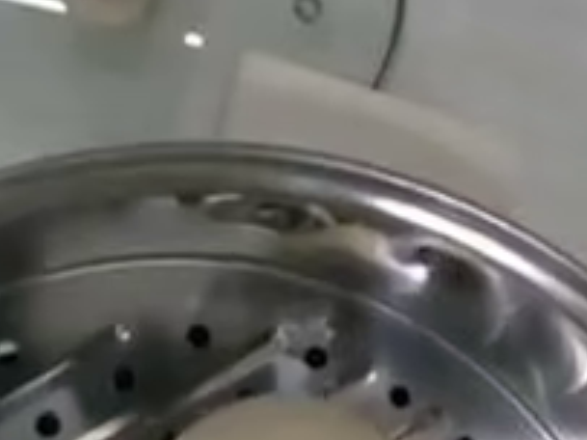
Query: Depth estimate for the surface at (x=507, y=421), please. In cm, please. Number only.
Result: 27.4
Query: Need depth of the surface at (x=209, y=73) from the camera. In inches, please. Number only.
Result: 18.2
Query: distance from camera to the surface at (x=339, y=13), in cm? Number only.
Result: 49.0
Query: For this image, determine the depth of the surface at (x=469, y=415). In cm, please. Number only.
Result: 27.8
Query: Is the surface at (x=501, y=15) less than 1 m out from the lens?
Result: Yes.
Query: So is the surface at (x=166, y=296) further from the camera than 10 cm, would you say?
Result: Yes.
